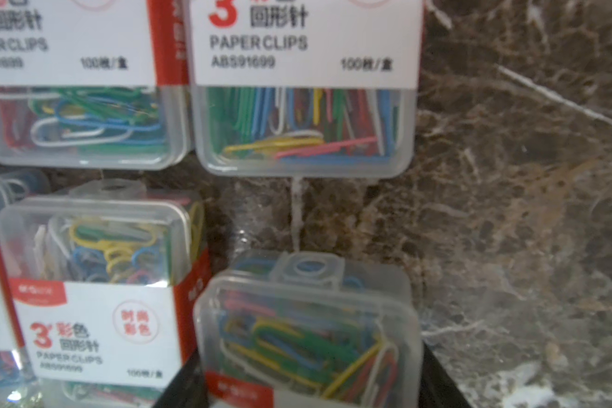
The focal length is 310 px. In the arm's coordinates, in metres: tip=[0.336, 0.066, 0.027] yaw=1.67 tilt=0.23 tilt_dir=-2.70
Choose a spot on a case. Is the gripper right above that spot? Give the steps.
Case: pixel (345, 373)
Going straight down, the gripper lands at: (312, 354)
Error right in the picture ≈ 0.009 m
Error up in the picture ≈ 0.017 m (measured parallel to the ground, though from here the point appears below the landing spot)
Picture right, in the arm's axes = (cos(yaw), sin(yaw)) = (cos(1.67), sin(1.67)) = (-0.099, 0.995)
Picture up, in the arm's axes = (-sin(yaw), cos(yaw)) = (-0.995, -0.099)
Move = error right · picture right + error up · picture up = 0.009 · (-0.099, 0.995) + 0.017 · (-0.995, -0.099) = (-0.018, 0.007) m
Goal = tip + move = (0.336, 0.066) + (-0.018, 0.007) = (0.318, 0.073) m
Distance to move = √((-0.018)² + 0.007²) = 0.019 m
Lined up (within 0.02 m)? 0.019 < 0.02, so yes
